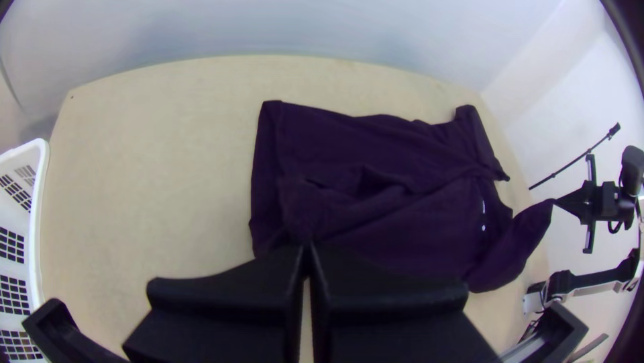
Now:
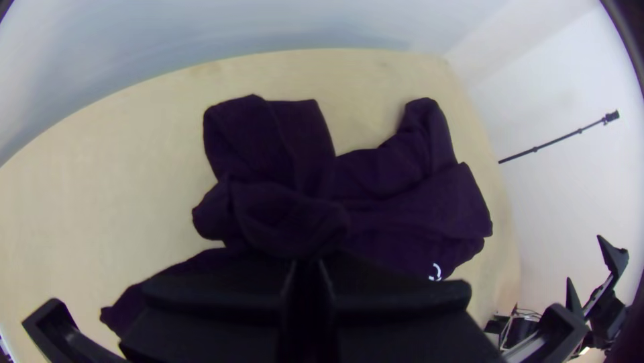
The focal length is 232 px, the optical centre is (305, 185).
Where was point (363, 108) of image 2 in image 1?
[432, 106]
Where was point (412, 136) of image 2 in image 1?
[462, 122]
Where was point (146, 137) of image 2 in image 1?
[314, 82]
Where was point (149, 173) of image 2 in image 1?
[319, 100]
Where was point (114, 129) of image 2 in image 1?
[288, 72]
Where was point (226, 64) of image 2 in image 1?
[355, 63]
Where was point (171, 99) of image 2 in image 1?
[327, 70]
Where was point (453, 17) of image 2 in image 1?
[482, 62]
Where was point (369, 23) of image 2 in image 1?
[427, 63]
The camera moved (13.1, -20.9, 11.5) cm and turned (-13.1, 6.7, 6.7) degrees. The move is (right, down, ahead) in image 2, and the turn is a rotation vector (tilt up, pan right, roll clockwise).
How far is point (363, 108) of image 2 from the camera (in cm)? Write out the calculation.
In image 1: (432, 106)
Lens distortion: too large to triangulate
Depth ≈ 32.7 cm
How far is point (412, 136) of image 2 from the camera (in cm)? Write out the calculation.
In image 1: (462, 122)
Lens distortion: too large to triangulate
Depth ≈ 30.3 cm
